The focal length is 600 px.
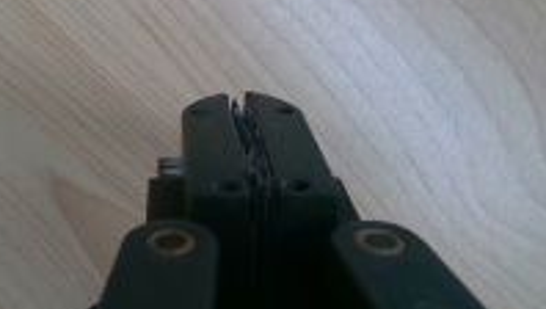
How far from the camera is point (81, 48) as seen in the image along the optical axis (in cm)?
18.6

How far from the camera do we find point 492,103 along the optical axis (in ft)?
0.662

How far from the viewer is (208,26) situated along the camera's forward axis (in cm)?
18.9

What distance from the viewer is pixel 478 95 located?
201 mm

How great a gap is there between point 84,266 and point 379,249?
142mm

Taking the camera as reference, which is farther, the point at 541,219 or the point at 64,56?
the point at 541,219

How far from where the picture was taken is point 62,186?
18.9cm

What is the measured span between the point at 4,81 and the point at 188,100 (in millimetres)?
61

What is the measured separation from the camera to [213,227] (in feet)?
0.268

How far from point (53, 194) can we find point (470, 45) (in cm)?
14.2

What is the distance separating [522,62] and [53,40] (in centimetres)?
15.0

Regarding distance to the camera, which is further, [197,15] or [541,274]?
[541,274]

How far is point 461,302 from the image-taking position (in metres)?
0.065

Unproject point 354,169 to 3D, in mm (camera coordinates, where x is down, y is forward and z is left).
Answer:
(4, 199, -25)

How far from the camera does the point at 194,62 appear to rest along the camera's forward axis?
19.0 cm

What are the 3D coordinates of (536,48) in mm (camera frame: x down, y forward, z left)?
(-34, 202, -82)

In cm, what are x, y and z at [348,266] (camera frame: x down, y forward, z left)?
(1.2, 7.0, -0.8)

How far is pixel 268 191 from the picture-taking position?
8.6 cm

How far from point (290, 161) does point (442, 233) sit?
127mm

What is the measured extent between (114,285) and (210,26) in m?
0.138
